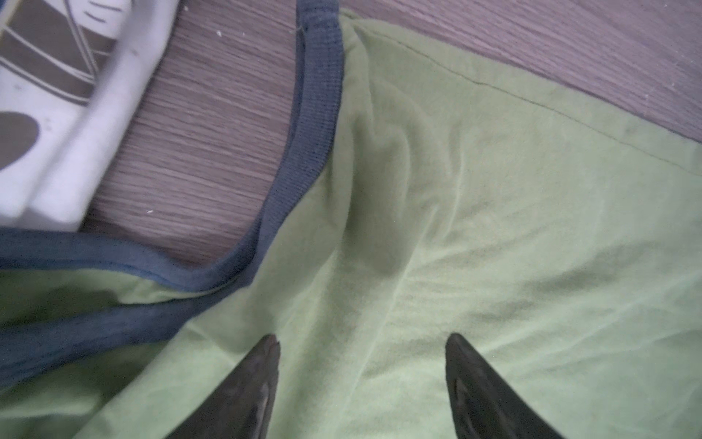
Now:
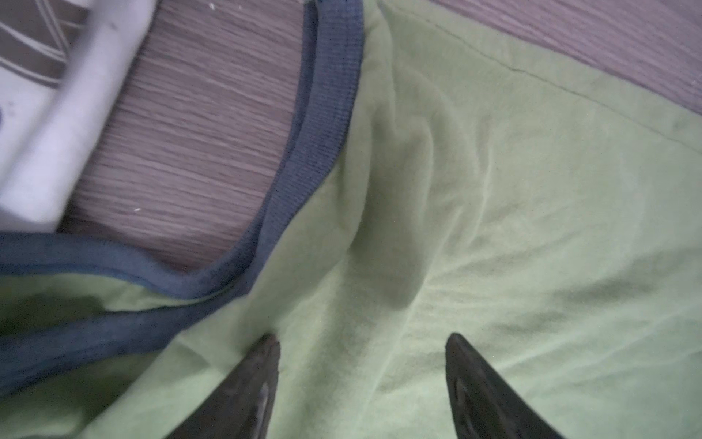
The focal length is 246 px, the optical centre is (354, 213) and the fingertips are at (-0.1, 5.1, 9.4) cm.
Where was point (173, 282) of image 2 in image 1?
[182, 276]
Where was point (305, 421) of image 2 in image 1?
[299, 406]
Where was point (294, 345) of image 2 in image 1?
[290, 337]
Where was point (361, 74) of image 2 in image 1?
[343, 89]
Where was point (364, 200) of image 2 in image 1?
[350, 199]
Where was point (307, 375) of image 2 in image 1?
[302, 363]
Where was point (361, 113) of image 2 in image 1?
[343, 123]
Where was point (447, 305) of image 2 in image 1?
[426, 295]
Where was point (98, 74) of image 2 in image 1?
[120, 93]
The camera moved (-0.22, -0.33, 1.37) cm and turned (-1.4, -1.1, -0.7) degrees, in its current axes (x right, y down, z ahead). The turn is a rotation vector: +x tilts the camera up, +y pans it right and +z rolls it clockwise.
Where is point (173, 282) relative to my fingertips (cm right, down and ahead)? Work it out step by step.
In image 1: (182, 276)
Lens distortion: small
With the camera's turn undone = (182, 276) rotated by (1.4, 1.1, 0.7) degrees = (189, 267)
Parallax in x = 189 - 173 = 16 px
Pixels from centre = 189 - 354 = -165 px
Depth = (focal length * move right - pixels from centre * move ahead) / parallax = (246 * (-0.22) - (-165) * 1.37) / 16 = (-54.12 - (-226.05)) / 16 = 171.93 / 16 = 10.7 cm
Right of the camera = (x - centre x) * depth / focal length = (173 - 354) * 10.7 / 246 = -7.9 cm
Down from the camera = (y - centre y) * depth / focal length = (282 - 213) * 10.7 / 246 = 3.0 cm
From the fingertips = (right, down, depth) - fingertips = (-7.9, 3.0, 10.7) - (-0.1, 5.1, 9.4) = (-7.8, -2.1, 1.3) cm
Would the fingertips close on that exact spot? no
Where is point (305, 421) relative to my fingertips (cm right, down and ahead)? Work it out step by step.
In image 1: (299, 406)
Lens distortion: small
With the camera's turn undone = (299, 406) rotated by (1.4, 1.1, 0.7) degrees = (303, 395)
Parallax in y = 395 - 421 = -26 px
Pixels from centre = 395 - 213 = 182 px
Depth = (focal length * move down - pixels from centre * move ahead) / parallax = (246 * (-0.33) - 182 * 1.37) / (-26) = (-81.18 - 249.34) / (-26) = -330.52 / (-26) = 12.7 cm
Right of the camera ~ -2.6 cm
Down from the camera ~ 10.1 cm
From the fingertips = (right, down, depth) - fingertips = (-2.6, 10.1, 12.7) - (-0.1, 5.1, 9.4) = (-2.5, 5.0, 3.3) cm
Would the fingertips close on that exact spot? no
